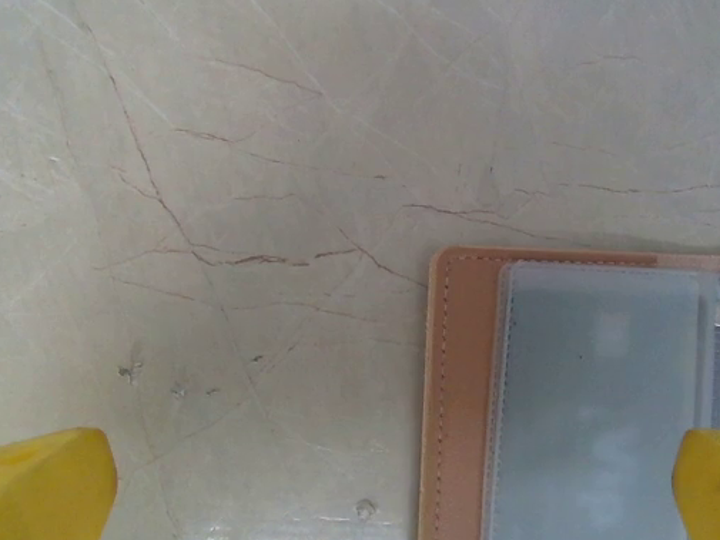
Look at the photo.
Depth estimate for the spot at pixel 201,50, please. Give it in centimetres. 12.1 centimeters
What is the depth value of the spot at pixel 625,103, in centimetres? 13.9 centimeters
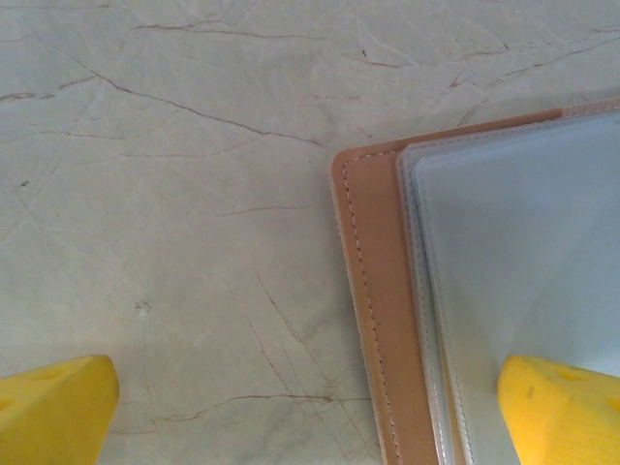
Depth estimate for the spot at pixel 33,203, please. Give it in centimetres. 9.7 centimeters
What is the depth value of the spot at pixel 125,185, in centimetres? 9.7 centimeters
